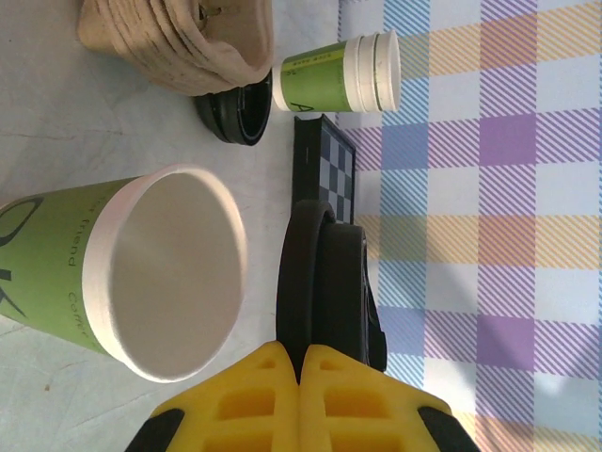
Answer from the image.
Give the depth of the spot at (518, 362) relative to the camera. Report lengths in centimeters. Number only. 62.7
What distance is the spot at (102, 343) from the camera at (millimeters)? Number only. 125
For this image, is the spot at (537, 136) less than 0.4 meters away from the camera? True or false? False.
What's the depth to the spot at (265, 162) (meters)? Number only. 0.442
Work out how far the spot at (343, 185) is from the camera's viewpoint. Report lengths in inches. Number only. 23.9
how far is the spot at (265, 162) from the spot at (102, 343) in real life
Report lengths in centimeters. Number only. 33.9
